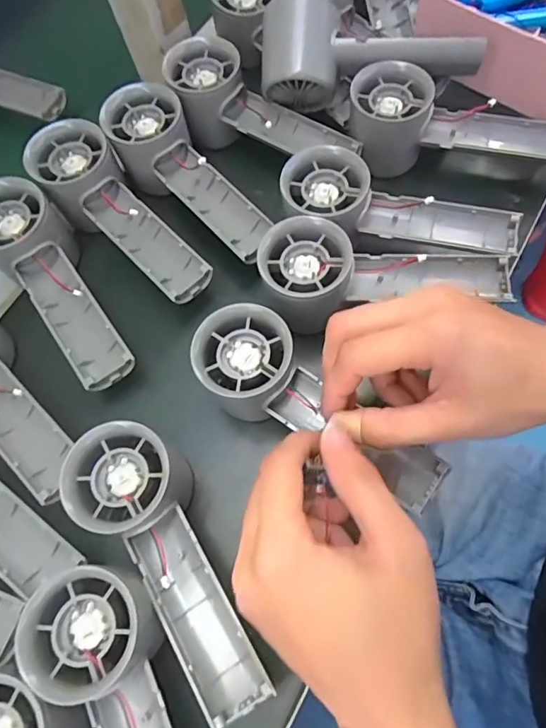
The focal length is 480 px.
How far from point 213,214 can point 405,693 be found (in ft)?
1.00

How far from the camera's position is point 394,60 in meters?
0.34

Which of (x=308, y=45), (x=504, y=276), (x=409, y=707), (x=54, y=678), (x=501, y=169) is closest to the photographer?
(x=409, y=707)

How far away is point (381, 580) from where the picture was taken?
7.50 inches

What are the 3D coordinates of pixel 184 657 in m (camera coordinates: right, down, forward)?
(-0.044, 0.149, 0.244)

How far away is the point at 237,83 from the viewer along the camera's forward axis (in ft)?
1.21

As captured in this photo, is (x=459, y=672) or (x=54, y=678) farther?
(x=459, y=672)

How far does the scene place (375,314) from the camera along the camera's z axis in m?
0.23

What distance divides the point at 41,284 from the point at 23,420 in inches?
3.72

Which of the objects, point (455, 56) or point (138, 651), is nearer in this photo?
point (138, 651)

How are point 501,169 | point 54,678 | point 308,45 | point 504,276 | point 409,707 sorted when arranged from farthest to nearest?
point 501,169, point 308,45, point 504,276, point 54,678, point 409,707

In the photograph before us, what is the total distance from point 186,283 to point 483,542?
0.31 m

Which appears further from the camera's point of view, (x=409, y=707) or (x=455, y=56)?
(x=455, y=56)

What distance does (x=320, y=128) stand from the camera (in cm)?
36.4

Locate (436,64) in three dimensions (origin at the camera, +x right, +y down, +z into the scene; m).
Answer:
(0.119, -0.216, 0.349)

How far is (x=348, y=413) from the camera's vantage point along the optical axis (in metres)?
0.24

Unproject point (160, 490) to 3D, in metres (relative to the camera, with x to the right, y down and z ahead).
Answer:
(-0.059, 0.068, 0.259)

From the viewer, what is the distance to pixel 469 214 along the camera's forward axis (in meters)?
0.33

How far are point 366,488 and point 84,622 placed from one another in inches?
6.18

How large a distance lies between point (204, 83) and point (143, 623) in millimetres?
365

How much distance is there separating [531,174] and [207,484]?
34.0 cm

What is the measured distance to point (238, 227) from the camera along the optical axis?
1.137ft

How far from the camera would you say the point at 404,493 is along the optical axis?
263 millimetres
